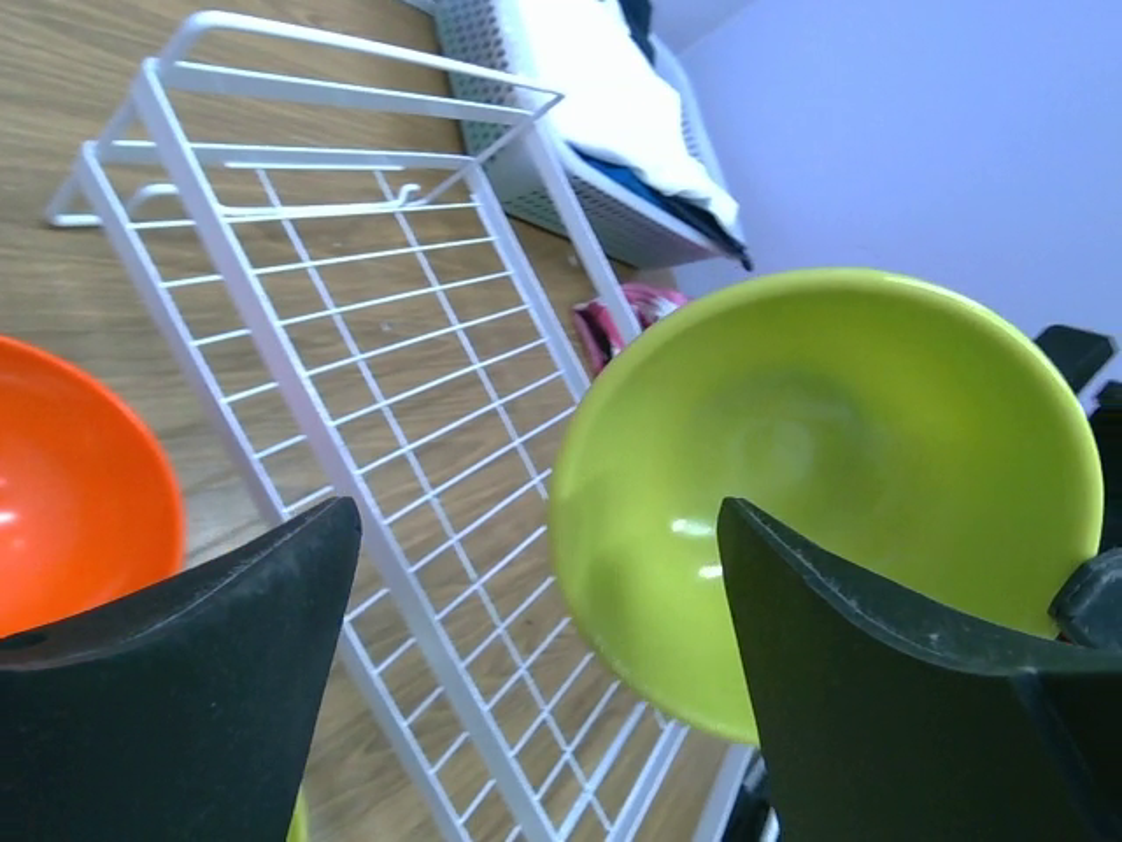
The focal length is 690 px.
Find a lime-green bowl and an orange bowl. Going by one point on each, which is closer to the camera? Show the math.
Lime-green bowl: pixel (863, 402), depth: about 16.8 cm
Orange bowl: pixel (92, 504), depth: about 22.6 cm
Comparison: 16.8 < 22.6
Closer: lime-green bowl
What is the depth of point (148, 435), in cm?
22.9
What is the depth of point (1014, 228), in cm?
67.8
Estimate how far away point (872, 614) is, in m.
0.08
